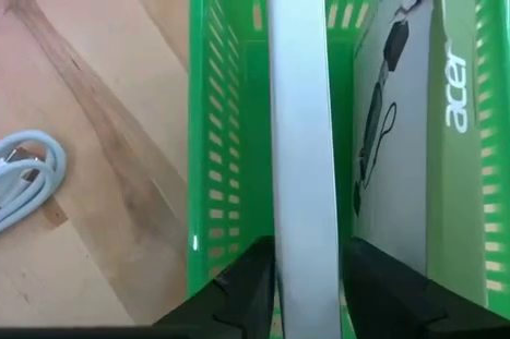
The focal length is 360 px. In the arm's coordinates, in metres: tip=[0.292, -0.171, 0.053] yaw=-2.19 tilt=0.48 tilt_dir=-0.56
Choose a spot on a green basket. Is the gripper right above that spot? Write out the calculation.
Green basket: at (201, 164)
Going straight down, the gripper lands at: (314, 255)
Error right in the picture: about -0.037 m
Error up in the picture: about 0.029 m
Picture right, in the arm's axes = (cos(yaw), sin(yaw)) = (cos(-2.19), sin(-2.19)) = (-0.580, -0.814)
Picture up, in the arm's axes = (-sin(yaw), cos(yaw)) = (0.814, -0.580)
Move = error right * picture right + error up * picture up = -0.037 * (-0.580, -0.814) + 0.029 * (0.814, -0.580) = (0.045, 0.013) m
Goal = tip + move = (0.292, -0.171) + (0.045, 0.013) = (0.337, -0.158) m
Length of the move = sqrt(0.045^2 + 0.013^2) = 0.047 m
Lined up (within 0.02 m)? 0.047 >= 0.02, so no
